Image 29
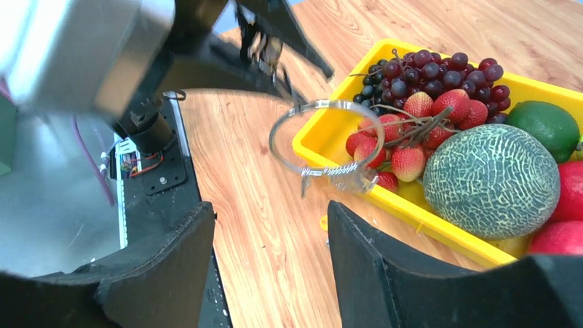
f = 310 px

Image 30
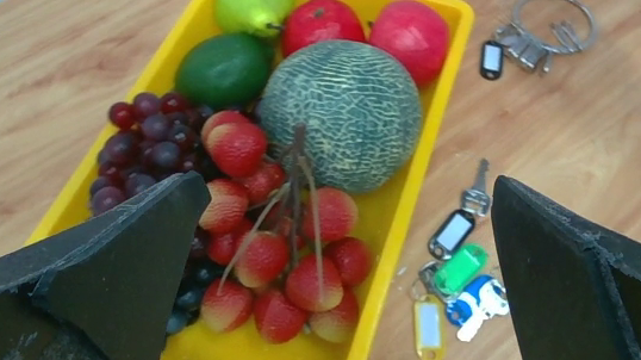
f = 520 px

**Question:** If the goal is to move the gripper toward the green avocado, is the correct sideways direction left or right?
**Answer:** left

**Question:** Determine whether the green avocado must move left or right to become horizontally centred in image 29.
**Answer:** left

